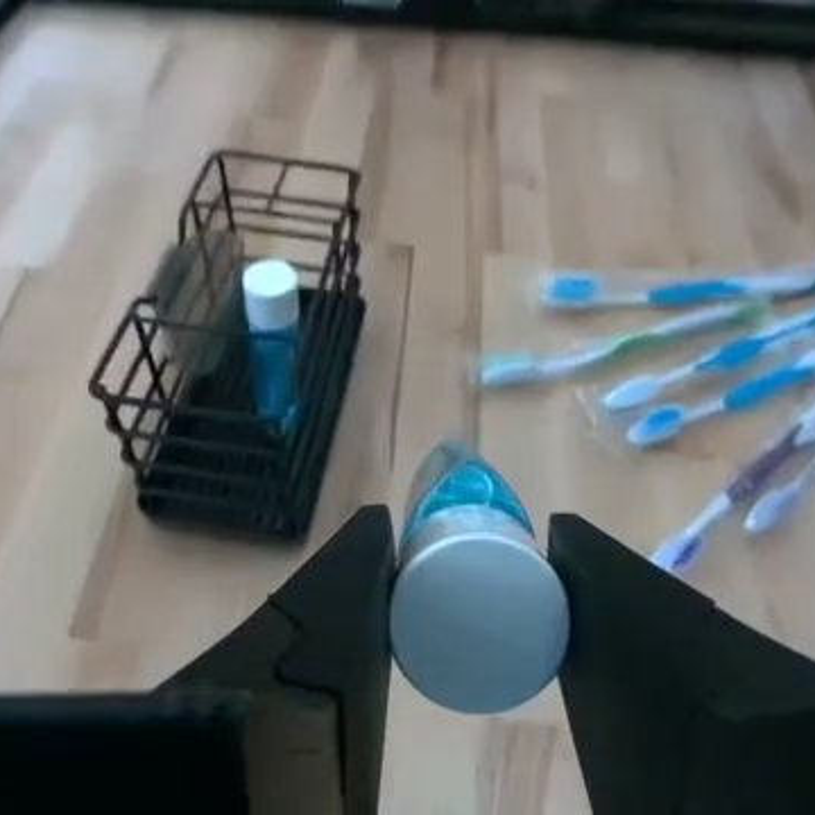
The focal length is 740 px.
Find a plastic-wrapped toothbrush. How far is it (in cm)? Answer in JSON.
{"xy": [508, 370], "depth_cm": 43.4}
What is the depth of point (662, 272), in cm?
50.3
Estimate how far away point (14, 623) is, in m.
0.327
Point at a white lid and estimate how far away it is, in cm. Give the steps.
Position in the image: (476, 603)
Edge pixels: (478, 533), (478, 711)
Apparent size = 711 − 533 = 178 px
Actual size ≈ 2.3 cm
Distance = focal length × actual size / apparent size = 740 × 2.3 / 178 = 9.6 cm
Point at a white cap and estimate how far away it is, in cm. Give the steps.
Position in the image: (270, 279)
Edge pixels: (270, 259), (270, 329)
Apparent size = 329 − 259 = 70 px
Actual size ≈ 3.1 cm
Distance = focal length × actual size / apparent size = 740 × 3.1 / 70 = 32.8 cm
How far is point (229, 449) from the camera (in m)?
0.342
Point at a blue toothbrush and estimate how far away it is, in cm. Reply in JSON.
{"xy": [668, 419], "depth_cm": 41.9}
